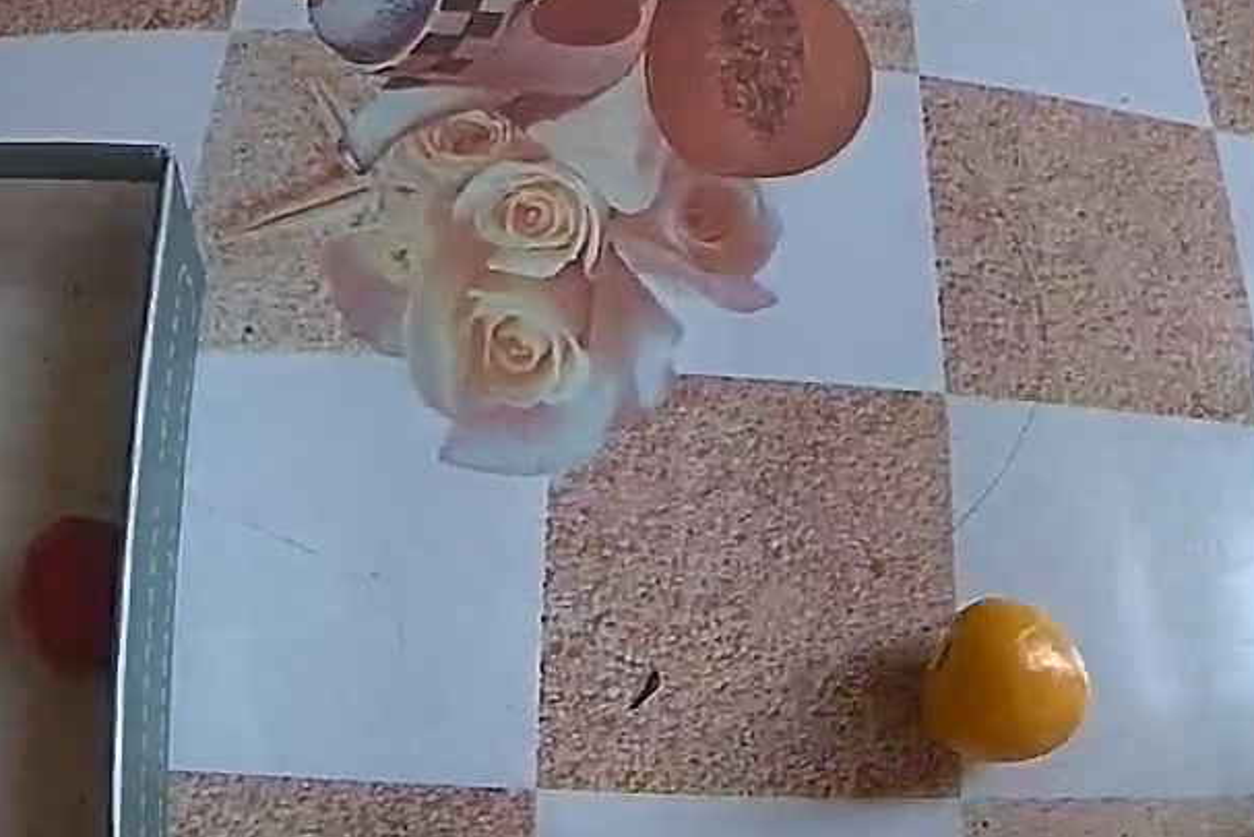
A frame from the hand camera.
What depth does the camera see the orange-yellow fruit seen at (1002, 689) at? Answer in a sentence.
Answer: From the lens, the orange-yellow fruit seen at (1002, 689) is about 17.7 centimeters away.
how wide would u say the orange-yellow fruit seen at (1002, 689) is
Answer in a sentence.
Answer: Width-wise, the orange-yellow fruit seen at (1002, 689) comes in at 2.4 centimeters.
